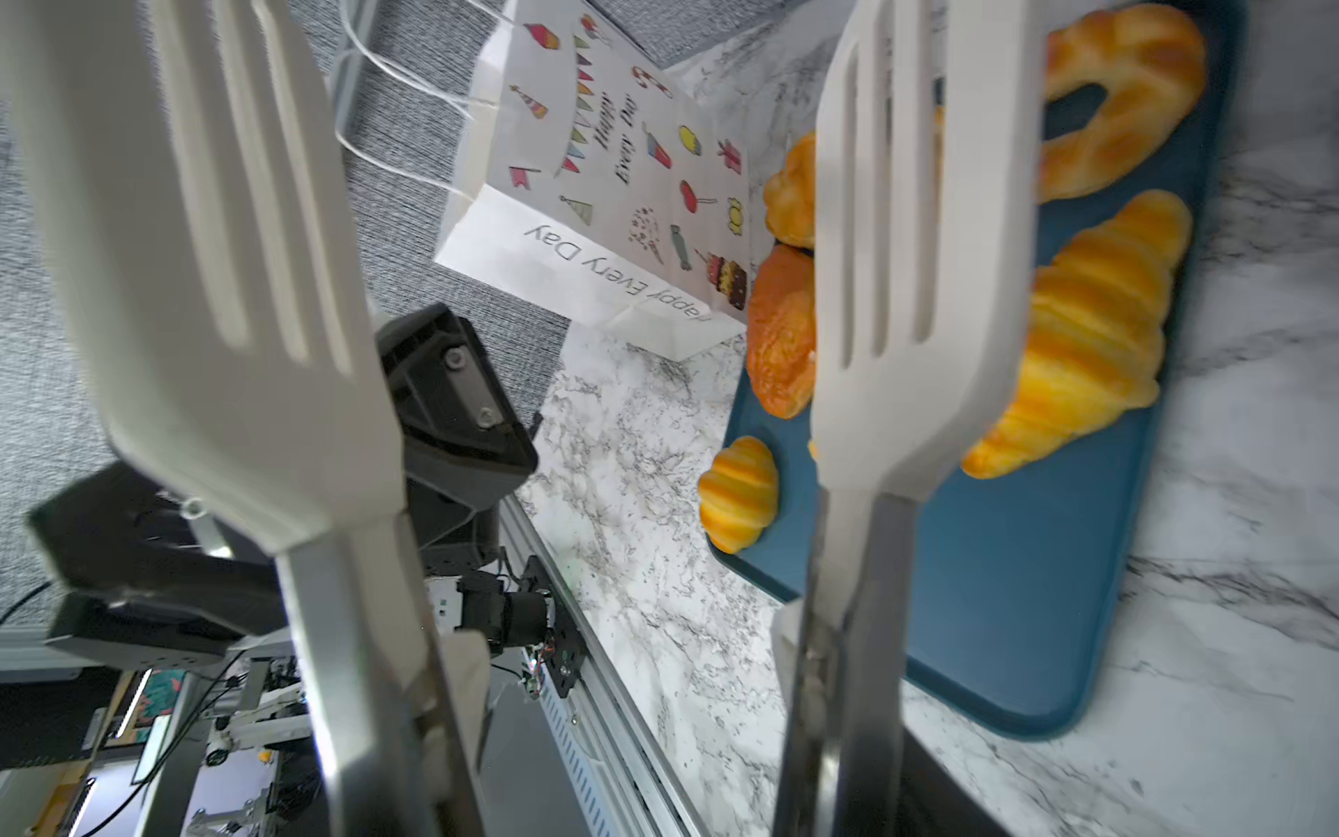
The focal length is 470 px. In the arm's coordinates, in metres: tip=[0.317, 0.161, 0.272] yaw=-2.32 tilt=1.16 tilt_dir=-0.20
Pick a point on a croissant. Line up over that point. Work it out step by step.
Croissant: at (1104, 286)
Where the gripper would land: (1019, 642)
Error right in the image ≈ 0.085 m
Error up in the image ≈ 0.142 m
Image right, in the arm's axes = (cos(yaw), sin(yaw)) = (cos(-2.32), sin(-2.32)) = (-0.681, -0.732)
Image up, in the arm's axes = (-sin(yaw), cos(yaw)) = (0.732, -0.681)
Move = error right × image right + error up × image up = 0.085 × (-0.681, -0.732) + 0.142 × (0.732, -0.681) = (0.046, -0.159) m
New position = tip + move = (0.317, 0.161) + (0.046, -0.159) = (0.363, 0.002) m
Length of the move = √(0.046² + (-0.159)²) = 0.166 m
Lined up to begin with (within 0.02 m)? 0.166 ≥ 0.02, so no
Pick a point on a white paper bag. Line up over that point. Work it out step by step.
White paper bag: at (602, 176)
Where the gripper would land: (1019, 642)
Error right in the image ≈ -0.144 m
Error up in the image ≈ 0.313 m
Image right, in the arm's axes = (cos(yaw), sin(yaw)) = (cos(-2.32), sin(-2.32)) = (-0.681, -0.732)
Image up, in the arm's axes = (-sin(yaw), cos(yaw)) = (0.732, -0.681)
Move = error right × image right + error up × image up = -0.144 × (-0.681, -0.732) + 0.313 × (0.732, -0.681) = (0.327, -0.108) m
New position = tip + move = (0.317, 0.161) + (0.327, -0.108) = (0.644, 0.053) m
Length of the move = √(0.327² + (-0.108)²) = 0.344 m
Lined up to begin with (within 0.02 m)? 0.344 ≥ 0.02, so no
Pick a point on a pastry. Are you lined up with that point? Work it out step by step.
Pastry: at (783, 333)
Where the gripper would land: (1019, 642)
Error right in the image ≈ -0.090 m
Error up in the image ≈ 0.208 m
Image right, in the arm's axes = (cos(yaw), sin(yaw)) = (cos(-2.32), sin(-2.32)) = (-0.681, -0.732)
Image up, in the arm's axes = (-sin(yaw), cos(yaw)) = (0.732, -0.681)
Move = error right × image right + error up × image up = -0.090 × (-0.681, -0.732) + 0.208 × (0.732, -0.681) = (0.214, -0.076) m
New position = tip + move = (0.317, 0.161) + (0.214, -0.076) = (0.531, 0.085) m
Length of the move = √(0.214² + (-0.076)²) = 0.227 m
Lined up (within 0.02 m)? 0.227 ≥ 0.02, so no
